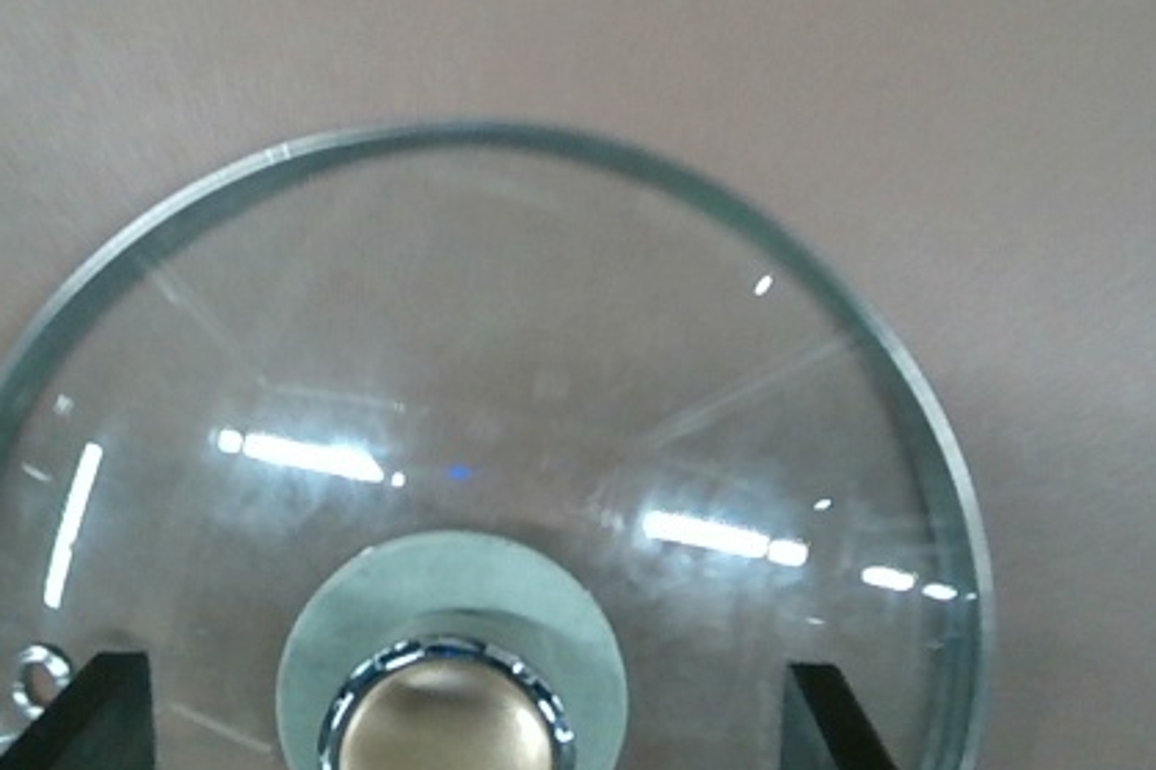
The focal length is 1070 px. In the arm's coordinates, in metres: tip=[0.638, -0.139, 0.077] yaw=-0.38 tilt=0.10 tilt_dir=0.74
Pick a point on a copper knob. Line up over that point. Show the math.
Copper knob: at (445, 754)
Going straight down, the gripper lands at: (470, 690)
Gap right in the image: about -0.004 m
Gap up in the image: about -0.010 m
Image right, in the arm's axes = (cos(yaw), sin(yaw)) = (cos(-0.38), sin(-0.38)) = (0.929, -0.371)
Image up, in the arm's axes = (-sin(yaw), cos(yaw)) = (0.371, 0.929)
Move = gap right * image right + gap up * image up = -0.004 * (0.929, -0.371) + (-0.010) * (0.371, 0.929) = (-0.007, -0.008) m
Target = tip + move = (0.638, -0.139) + (-0.007, -0.008) = (0.631, -0.147) m
Distance to move = sqrt((-0.007)^2 + (-0.008)^2) = 0.011 m
Lined up before moving (within 0.02 m)? 0.011 < 0.02, so yes
